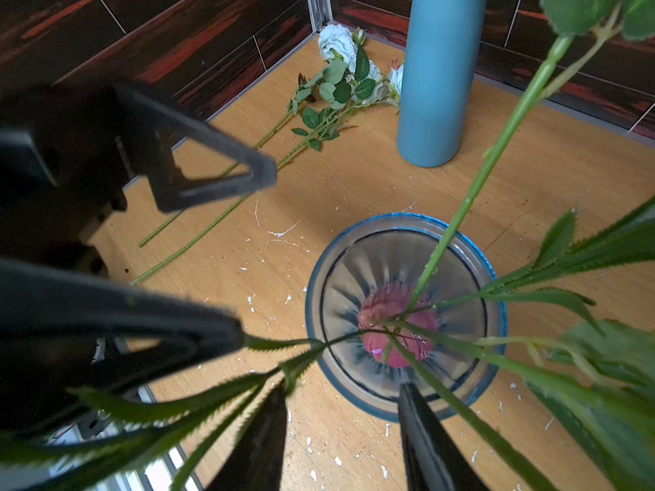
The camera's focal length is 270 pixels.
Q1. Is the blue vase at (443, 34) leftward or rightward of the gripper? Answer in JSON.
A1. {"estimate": "right"}

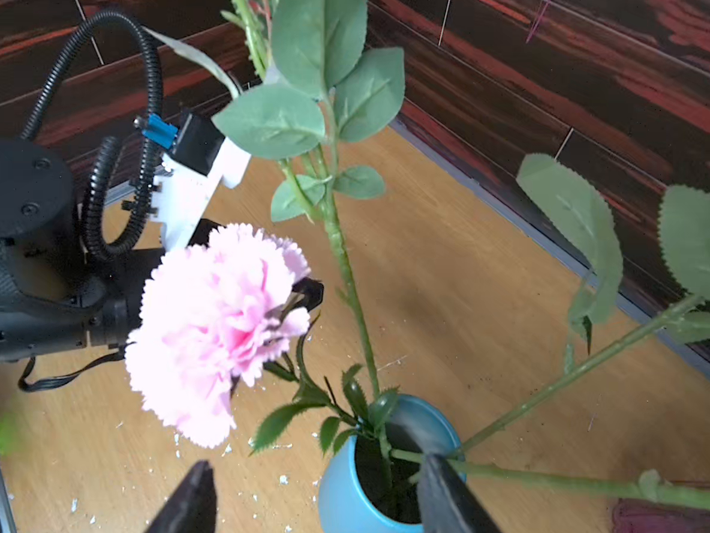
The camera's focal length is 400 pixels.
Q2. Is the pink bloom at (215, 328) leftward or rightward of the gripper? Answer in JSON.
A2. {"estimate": "left"}

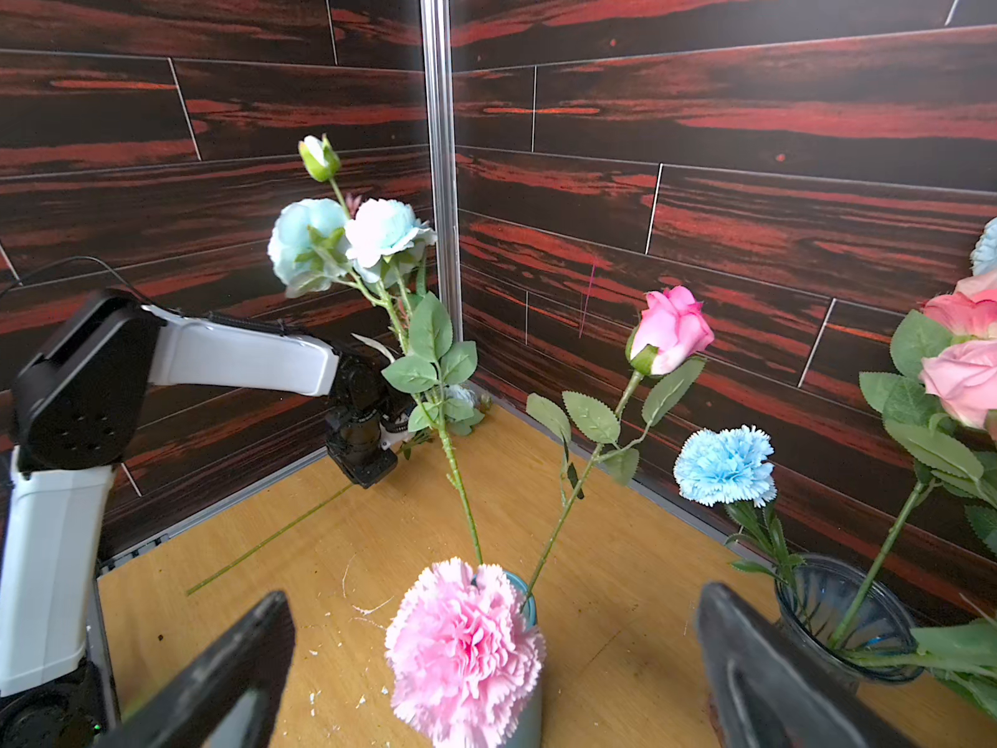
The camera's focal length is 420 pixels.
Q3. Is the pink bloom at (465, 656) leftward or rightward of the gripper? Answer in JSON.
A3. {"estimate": "left"}

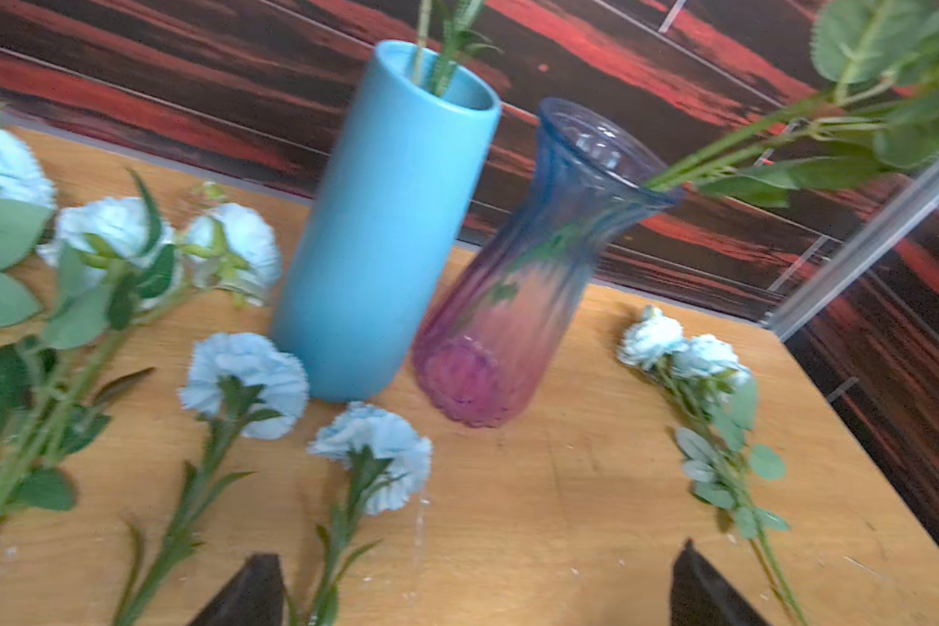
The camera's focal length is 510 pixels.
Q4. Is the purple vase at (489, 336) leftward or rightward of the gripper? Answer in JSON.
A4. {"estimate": "right"}

